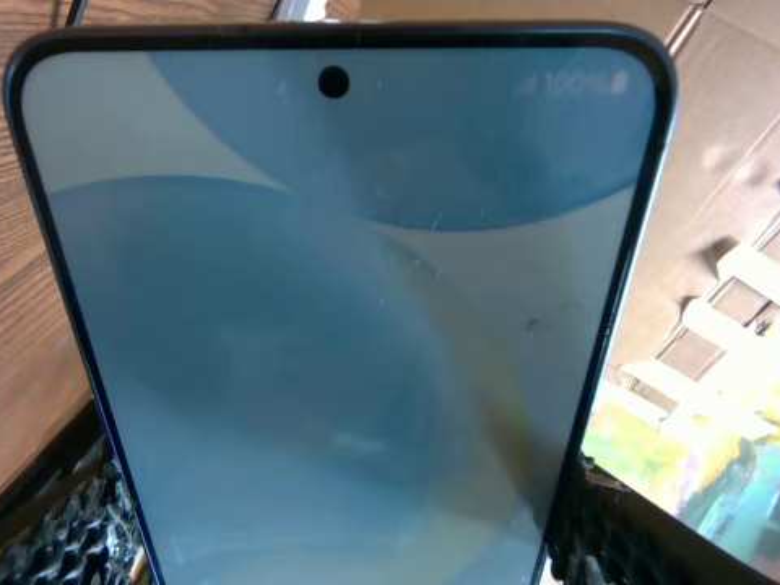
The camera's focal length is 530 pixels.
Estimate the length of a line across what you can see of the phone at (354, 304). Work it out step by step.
Real span ≈ 7.5 cm
Edge pixels: (65, 304), (618, 304)
Apparent span = 618 - 65 = 553 px
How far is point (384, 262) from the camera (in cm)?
6.8
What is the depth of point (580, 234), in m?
0.066
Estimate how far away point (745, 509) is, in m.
1.132
